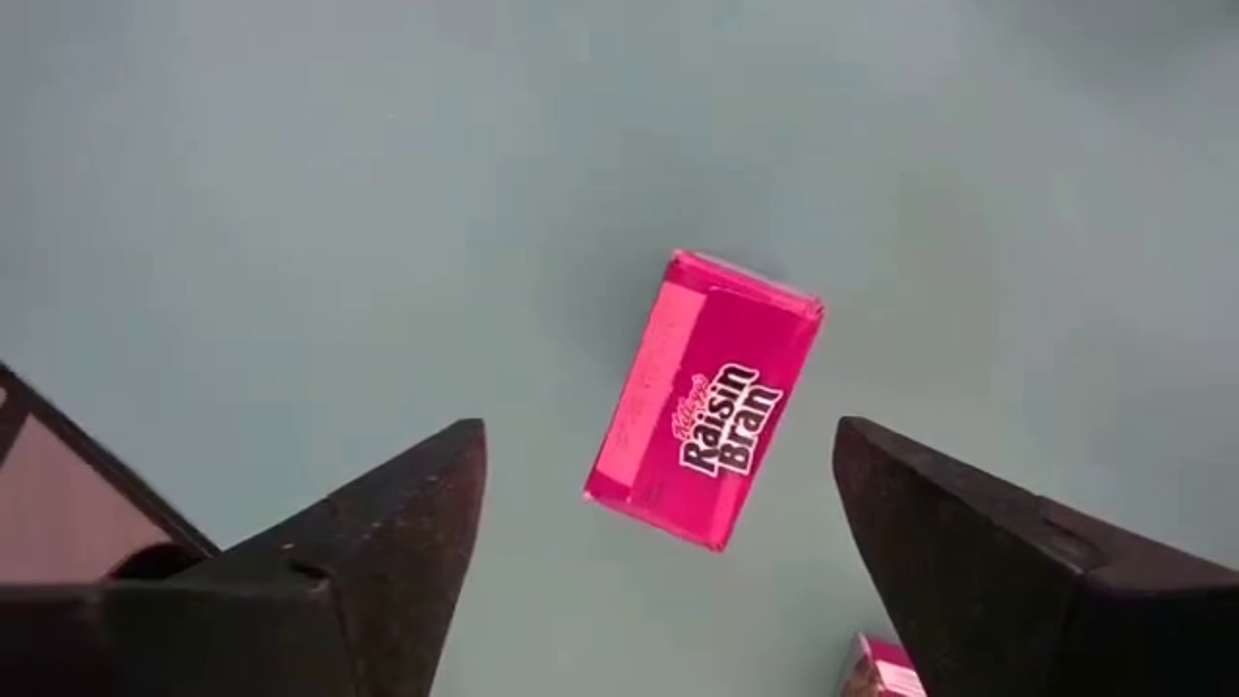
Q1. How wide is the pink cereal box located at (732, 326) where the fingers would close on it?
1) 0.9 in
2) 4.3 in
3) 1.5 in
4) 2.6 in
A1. 3) 1.5 in

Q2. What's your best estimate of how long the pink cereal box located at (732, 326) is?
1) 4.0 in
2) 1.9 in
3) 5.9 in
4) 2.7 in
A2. 4) 2.7 in

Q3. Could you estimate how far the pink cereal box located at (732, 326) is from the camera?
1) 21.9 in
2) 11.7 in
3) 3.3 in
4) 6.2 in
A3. 4) 6.2 in

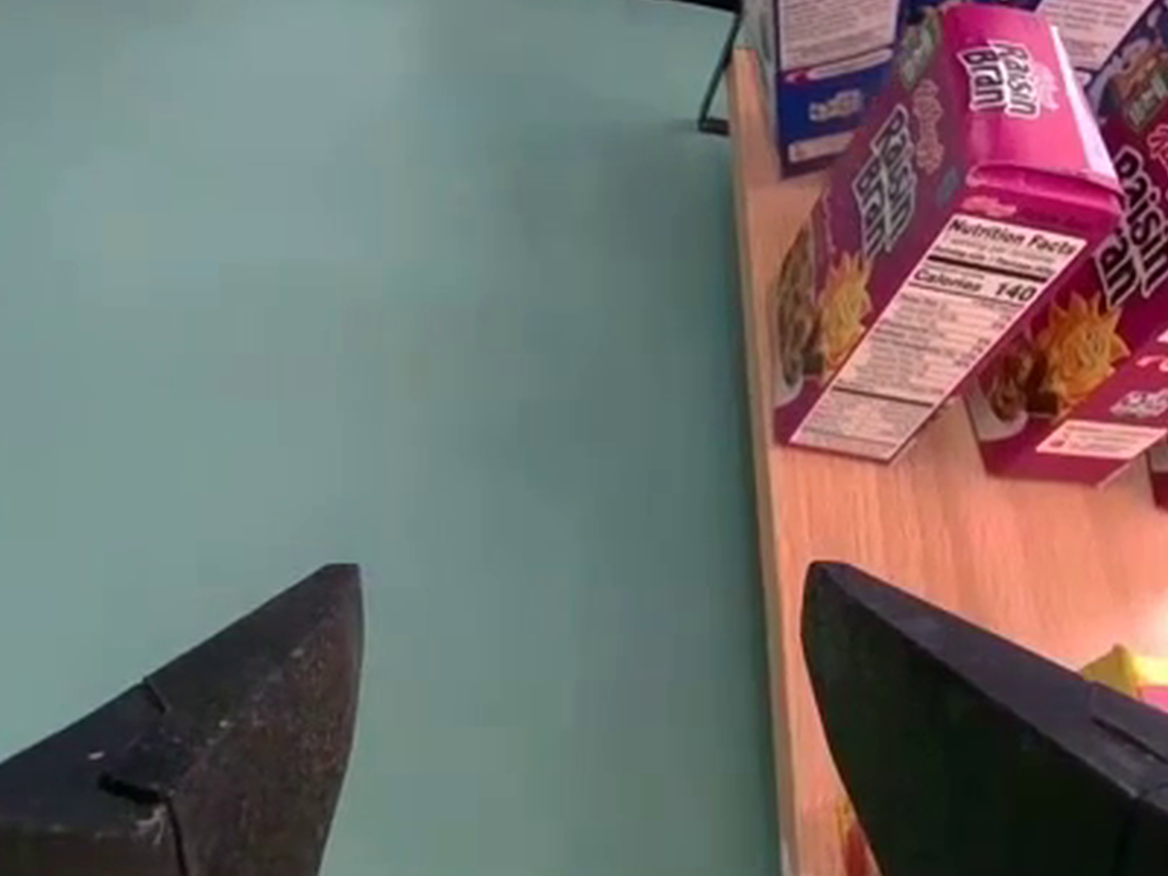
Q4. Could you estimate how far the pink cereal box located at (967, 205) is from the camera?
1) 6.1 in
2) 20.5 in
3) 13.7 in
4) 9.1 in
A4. 4) 9.1 in

